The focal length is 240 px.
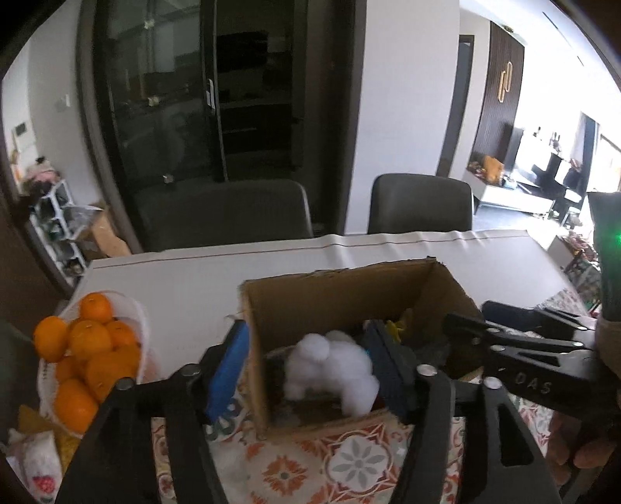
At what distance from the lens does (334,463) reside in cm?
21.7

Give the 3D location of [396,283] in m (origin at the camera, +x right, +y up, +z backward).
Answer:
(0.108, -0.025, -0.277)

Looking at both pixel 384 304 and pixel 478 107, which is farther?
pixel 478 107

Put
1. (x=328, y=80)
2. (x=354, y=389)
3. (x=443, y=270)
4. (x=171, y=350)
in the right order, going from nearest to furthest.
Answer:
(x=354, y=389) < (x=443, y=270) < (x=171, y=350) < (x=328, y=80)

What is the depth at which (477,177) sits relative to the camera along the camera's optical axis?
6.466 feet

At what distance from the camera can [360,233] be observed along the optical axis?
1618 millimetres

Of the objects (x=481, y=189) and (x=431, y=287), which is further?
(x=481, y=189)

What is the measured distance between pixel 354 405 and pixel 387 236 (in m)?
0.44

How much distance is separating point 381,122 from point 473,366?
50.01 inches

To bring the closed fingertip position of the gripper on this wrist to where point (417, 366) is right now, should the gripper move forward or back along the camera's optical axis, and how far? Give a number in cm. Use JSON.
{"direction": "back", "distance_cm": 4.7}

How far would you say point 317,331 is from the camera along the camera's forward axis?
314 mm

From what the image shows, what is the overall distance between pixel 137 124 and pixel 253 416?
153.8 cm

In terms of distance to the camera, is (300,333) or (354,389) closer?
(354,389)

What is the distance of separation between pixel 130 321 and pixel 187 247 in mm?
237

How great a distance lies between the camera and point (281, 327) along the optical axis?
0.950 feet

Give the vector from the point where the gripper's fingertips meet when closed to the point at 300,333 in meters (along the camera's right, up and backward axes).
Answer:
(-0.010, -0.057, -0.178)

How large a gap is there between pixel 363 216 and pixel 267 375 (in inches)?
54.43

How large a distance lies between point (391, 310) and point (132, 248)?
5.794 feet

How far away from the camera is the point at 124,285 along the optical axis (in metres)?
0.41

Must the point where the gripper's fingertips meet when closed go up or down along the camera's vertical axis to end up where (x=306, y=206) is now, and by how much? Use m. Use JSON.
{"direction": "up", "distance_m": 0.158}

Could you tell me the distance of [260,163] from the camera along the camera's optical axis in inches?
92.29

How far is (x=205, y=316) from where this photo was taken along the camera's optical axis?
37.4 centimetres

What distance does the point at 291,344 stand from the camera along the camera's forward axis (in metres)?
0.32

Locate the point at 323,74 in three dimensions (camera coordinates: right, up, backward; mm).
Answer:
(93, 1091, -1051)

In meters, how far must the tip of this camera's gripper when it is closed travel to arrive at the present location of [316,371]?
0.11

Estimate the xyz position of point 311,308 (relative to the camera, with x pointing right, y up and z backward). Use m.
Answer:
(0.004, -0.052, -0.276)

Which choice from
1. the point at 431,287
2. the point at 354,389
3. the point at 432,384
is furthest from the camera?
the point at 431,287
